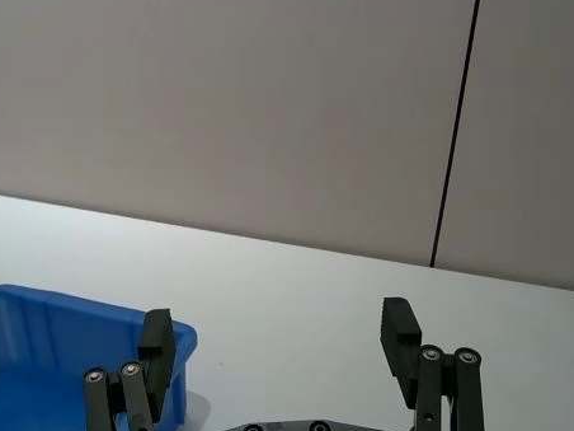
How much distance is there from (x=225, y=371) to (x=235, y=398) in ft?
0.097

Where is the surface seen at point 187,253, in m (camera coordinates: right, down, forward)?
(-0.115, 0.044, 0.575)

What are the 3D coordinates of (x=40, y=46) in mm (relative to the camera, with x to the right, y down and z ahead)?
(-297, -203, 576)

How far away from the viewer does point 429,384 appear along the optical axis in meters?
0.139

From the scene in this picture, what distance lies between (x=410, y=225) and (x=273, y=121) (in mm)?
193

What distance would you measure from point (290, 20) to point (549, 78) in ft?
0.832

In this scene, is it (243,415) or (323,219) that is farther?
(323,219)

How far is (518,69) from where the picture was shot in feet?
1.550

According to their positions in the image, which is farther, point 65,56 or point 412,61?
point 65,56

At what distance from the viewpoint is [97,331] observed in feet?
1.226

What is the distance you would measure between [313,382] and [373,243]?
0.218 metres

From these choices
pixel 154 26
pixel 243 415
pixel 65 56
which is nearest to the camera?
pixel 243 415

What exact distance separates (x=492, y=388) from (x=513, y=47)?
0.303 meters

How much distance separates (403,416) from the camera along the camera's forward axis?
39.1 centimetres

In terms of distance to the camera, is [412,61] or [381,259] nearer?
[412,61]

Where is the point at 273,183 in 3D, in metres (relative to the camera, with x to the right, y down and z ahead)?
(-0.016, -0.038, 0.588)

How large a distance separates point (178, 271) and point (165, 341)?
0.398 metres

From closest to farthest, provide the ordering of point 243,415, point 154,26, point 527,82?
point 243,415 → point 527,82 → point 154,26

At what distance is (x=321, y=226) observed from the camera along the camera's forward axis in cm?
59.8

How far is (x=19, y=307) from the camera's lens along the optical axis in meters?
0.384

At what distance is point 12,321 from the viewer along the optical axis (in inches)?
15.39

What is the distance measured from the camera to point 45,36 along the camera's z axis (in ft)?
1.864

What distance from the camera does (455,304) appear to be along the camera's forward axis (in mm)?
515
